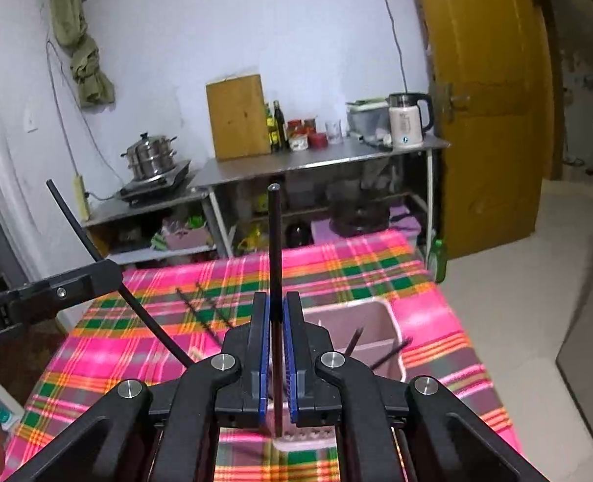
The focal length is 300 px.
**Estimate the real-world distance between the cutting board at pixel <236, 117> and the pink utensil holder at pixel <368, 324>.**
I'd say 1.45 m.

**Estimate the real-world distance between the surface at <380, 128> and the steel counter at pixel <323, 156>.**
I'd say 0.36 m.

**Estimate the real-world distance between the yellow door at pixel <480, 93> and the kettle at pixel <407, 121>.**
I'd say 0.50 m.

**Estimate the real-world distance between the steamer pot at pixel <150, 151> and the surface at <446, 181>.**
I'd say 1.48 m.

**Estimate the real-world distance between the surface at <76, 171> and the surface at <361, 314>.**
I'd say 1.57 m.

